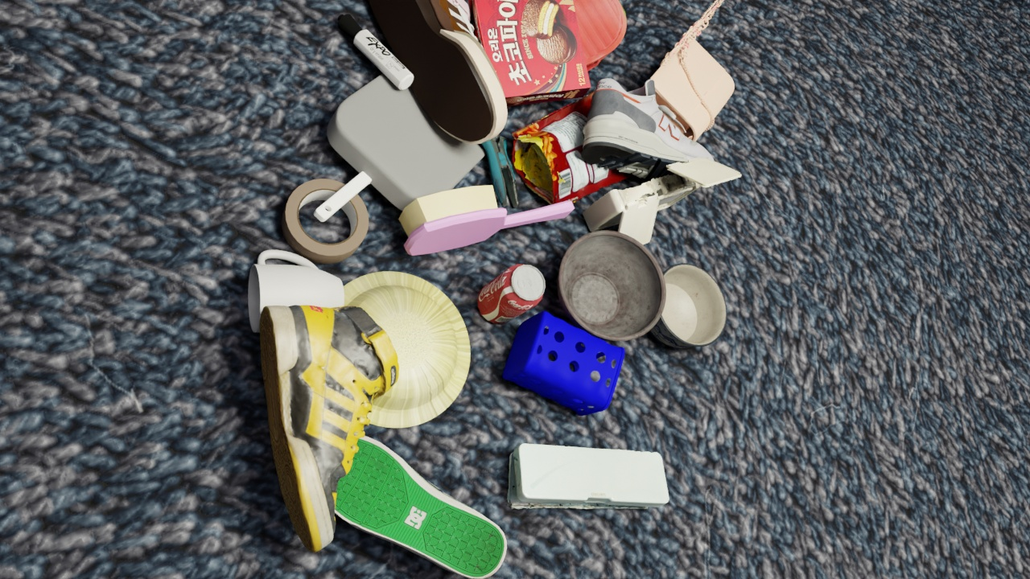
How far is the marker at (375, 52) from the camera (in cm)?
92.8
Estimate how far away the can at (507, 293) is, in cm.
88.4
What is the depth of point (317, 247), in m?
0.832
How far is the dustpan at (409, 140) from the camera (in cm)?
88.5
